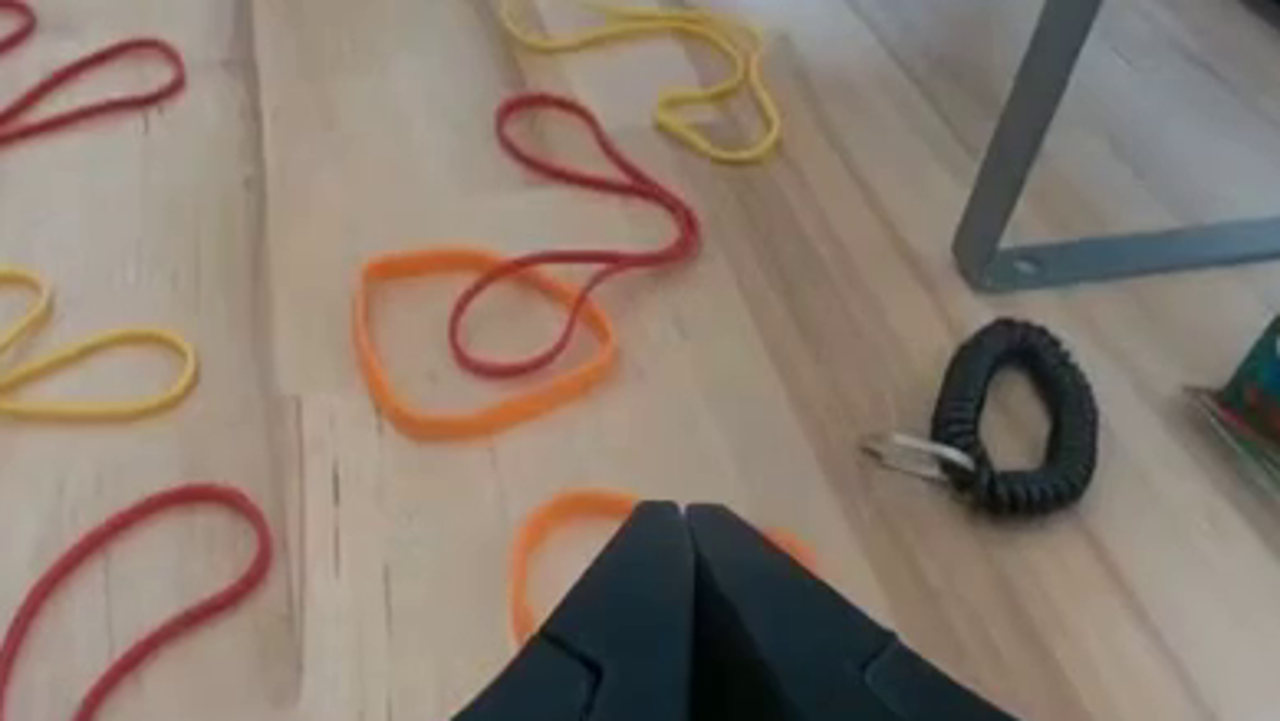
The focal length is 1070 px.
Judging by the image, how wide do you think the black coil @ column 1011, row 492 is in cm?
3.7
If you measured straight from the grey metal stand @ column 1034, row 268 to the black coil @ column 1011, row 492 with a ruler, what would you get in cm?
9.0
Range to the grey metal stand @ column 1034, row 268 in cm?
28.5
